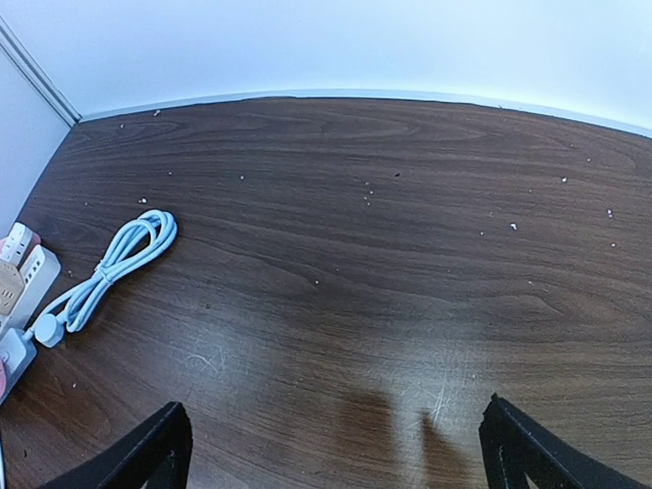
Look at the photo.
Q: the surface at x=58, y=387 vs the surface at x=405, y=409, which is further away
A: the surface at x=58, y=387
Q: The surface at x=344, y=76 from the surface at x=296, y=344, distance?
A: 31.8cm
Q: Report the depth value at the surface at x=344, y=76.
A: 39.7cm
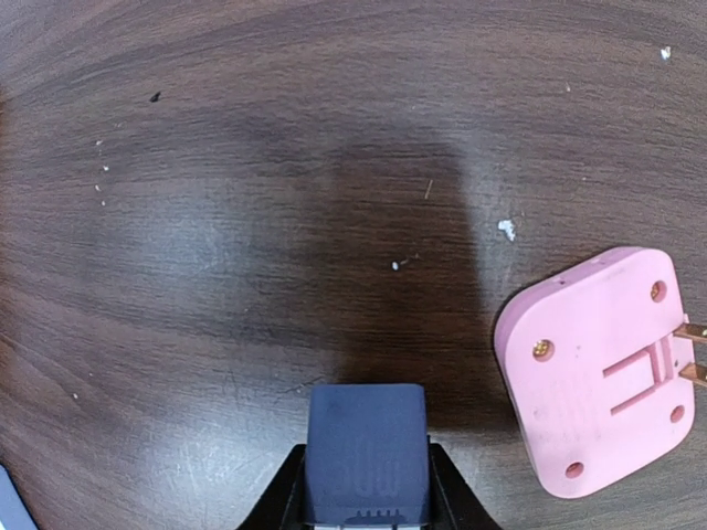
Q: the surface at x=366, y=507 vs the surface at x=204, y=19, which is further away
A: the surface at x=204, y=19
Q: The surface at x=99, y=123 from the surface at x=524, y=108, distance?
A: 14.8cm
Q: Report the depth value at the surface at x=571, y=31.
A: 8.8cm
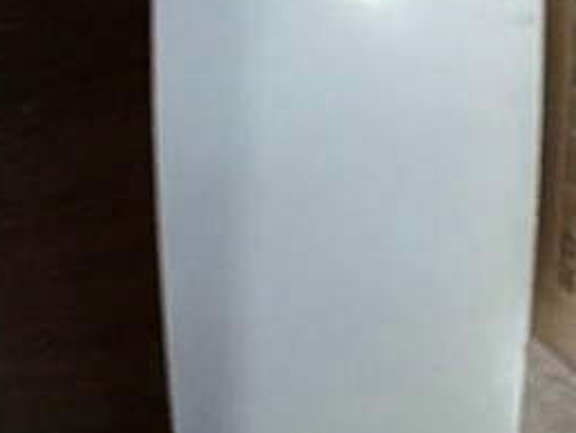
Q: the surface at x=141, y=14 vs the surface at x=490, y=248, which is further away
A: the surface at x=141, y=14
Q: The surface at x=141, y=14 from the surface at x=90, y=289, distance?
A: 4.0cm
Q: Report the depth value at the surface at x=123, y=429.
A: 11.3cm
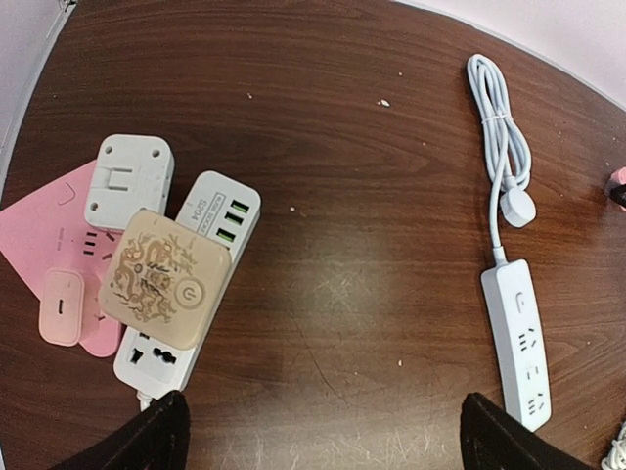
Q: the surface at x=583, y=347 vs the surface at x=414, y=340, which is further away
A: the surface at x=583, y=347
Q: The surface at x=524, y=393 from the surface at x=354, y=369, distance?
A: 16.9cm
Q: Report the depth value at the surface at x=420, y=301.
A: 26.8cm
